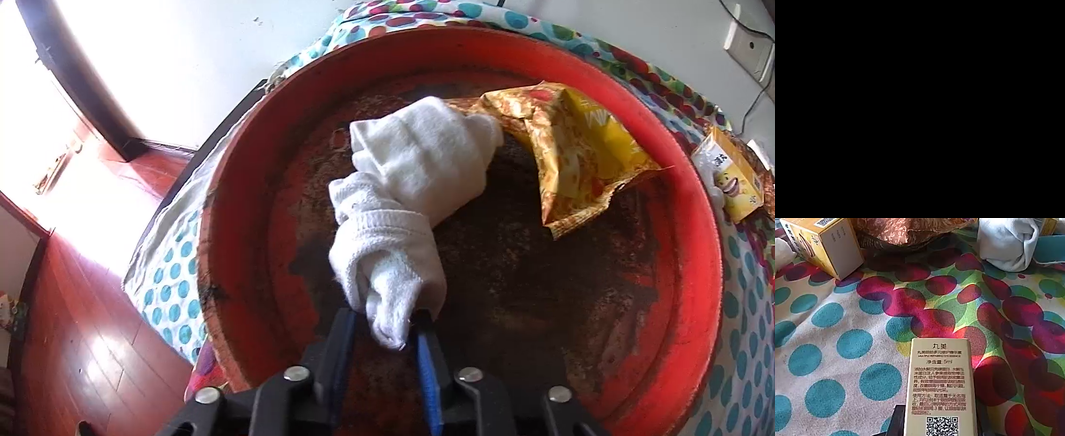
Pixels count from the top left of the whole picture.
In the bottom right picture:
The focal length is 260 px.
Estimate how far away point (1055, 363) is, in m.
0.16
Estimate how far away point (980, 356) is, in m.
0.15
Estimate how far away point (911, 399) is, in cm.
10.9
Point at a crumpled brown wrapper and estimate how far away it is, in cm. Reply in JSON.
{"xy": [899, 218], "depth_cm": 18.5}
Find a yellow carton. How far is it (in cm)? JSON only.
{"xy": [823, 239], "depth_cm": 16.7}
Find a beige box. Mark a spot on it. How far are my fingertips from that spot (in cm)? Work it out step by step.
Where the fingertips would meet: pixel (941, 421), depth ≈ 12.9 cm
Beige box: pixel (940, 395), depth ≈ 11.0 cm
Forward = object depth - fingertip depth = 11.0 - 12.9 = -1.9 cm
Right of the fingertips ≈ 0.0 cm
Down from the fingertips ≈ -1.7 cm
Straight-line distance = √(forward² + right² + down²) = √((-1.9)² + 0.0² + (-1.7)²) = 2.5 cm
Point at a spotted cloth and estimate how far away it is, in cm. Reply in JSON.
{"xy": [781, 412], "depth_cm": 12.8}
